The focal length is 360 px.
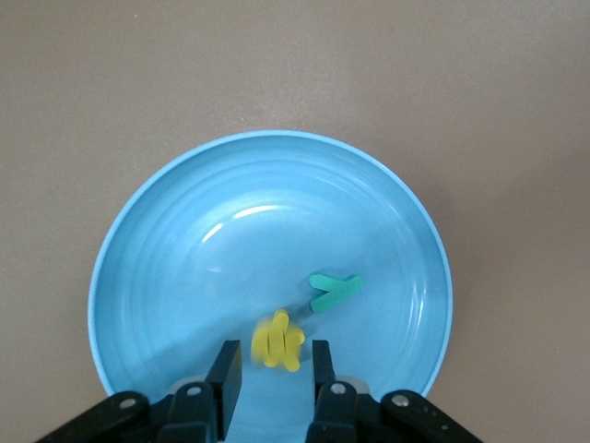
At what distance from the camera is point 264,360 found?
0.207 metres

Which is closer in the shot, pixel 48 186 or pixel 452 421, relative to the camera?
pixel 452 421

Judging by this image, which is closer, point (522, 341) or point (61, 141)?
point (61, 141)

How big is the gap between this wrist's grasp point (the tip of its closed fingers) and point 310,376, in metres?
0.063

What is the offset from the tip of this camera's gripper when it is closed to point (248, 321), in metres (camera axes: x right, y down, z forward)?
(-0.019, -0.005, 0.047)

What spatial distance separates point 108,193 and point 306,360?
0.501 ft

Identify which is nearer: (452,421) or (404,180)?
(452,421)

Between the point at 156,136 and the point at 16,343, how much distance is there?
14.5 cm

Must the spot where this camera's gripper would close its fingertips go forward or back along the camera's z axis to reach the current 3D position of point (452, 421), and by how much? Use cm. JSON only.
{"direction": "back", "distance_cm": 6.5}

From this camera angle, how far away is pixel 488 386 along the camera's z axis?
24.0 centimetres

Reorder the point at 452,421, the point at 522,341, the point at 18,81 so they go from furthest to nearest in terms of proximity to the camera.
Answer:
1. the point at 522,341
2. the point at 18,81
3. the point at 452,421

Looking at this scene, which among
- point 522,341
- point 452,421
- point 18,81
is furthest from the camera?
point 522,341

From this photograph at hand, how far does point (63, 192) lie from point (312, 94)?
0.509ft

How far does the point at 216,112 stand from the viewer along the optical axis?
0.209 m

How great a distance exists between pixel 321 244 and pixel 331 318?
1.81 inches

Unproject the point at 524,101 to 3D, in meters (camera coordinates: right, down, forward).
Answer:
(0.146, -0.080, 0.229)

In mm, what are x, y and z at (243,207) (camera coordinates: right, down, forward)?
(-31, -11, 208)

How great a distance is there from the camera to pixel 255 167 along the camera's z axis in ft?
0.664

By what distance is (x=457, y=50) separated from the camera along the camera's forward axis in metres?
0.222

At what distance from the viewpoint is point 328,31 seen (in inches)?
8.36

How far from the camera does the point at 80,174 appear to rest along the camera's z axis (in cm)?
20.3

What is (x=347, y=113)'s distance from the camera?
217 mm

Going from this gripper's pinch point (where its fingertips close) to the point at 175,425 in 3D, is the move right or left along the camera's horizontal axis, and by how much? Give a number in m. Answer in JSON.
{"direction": "left", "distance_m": 0.022}

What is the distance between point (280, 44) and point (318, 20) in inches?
1.07

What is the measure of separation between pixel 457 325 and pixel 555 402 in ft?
0.308

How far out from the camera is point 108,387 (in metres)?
0.183

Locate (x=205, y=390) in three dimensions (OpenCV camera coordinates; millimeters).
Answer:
(-30, 54, 116)
